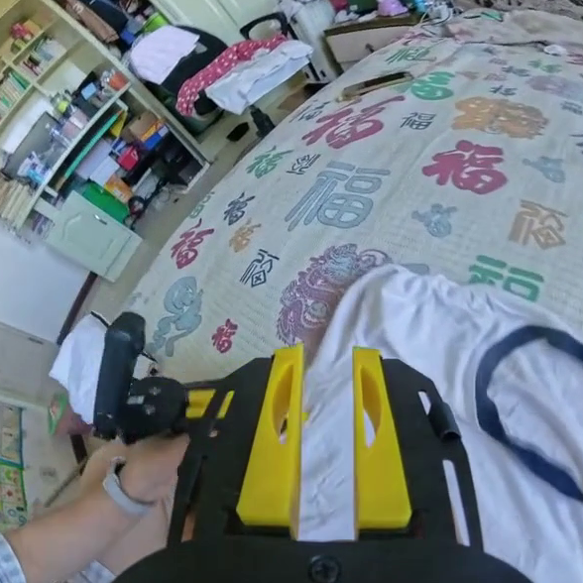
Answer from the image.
Find the depth of point (462, 133). [inches] Answer: 16.1 in.
Find the depth of point (555, 253). [inches] Answer: 9.4 in.
Find the depth of point (487, 391). [inches] Answer: 8.4 in.
Find the depth of point (523, 550). [inches] Answer: 4.6 in.
Find the depth of point (512, 352). [inches] Answer: 8.6 in.
